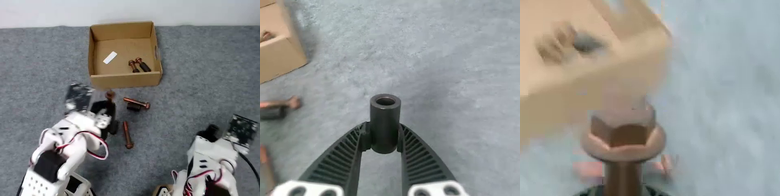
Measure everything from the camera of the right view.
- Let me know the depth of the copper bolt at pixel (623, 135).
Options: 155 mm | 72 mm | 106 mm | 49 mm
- 106 mm
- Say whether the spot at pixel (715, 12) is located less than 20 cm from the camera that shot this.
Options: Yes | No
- No
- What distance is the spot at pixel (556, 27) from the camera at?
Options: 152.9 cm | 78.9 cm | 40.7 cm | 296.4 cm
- 40.7 cm
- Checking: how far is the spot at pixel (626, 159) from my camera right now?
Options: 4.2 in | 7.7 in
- 4.2 in
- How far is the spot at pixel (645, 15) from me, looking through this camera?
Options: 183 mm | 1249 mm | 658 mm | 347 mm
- 347 mm
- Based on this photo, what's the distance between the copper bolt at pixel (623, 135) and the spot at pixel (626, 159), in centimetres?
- 0.7 cm
